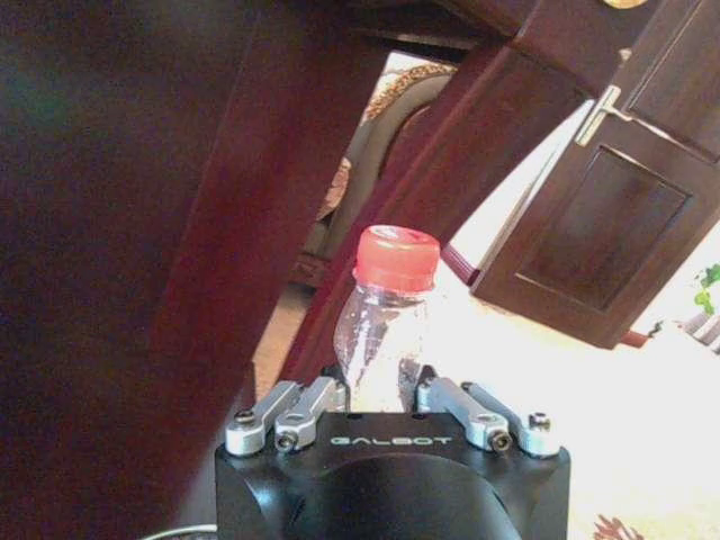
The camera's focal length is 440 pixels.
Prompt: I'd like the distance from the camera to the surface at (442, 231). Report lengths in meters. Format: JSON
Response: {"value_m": 0.322}

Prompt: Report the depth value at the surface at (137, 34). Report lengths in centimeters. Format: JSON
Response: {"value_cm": 54.3}

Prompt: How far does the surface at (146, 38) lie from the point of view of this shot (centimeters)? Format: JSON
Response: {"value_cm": 54.7}

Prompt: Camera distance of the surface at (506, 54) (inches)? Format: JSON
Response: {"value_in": 9.9}

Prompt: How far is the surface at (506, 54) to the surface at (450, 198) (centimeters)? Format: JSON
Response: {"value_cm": 9.3}

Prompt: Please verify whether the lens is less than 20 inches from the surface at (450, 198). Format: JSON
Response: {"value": true}

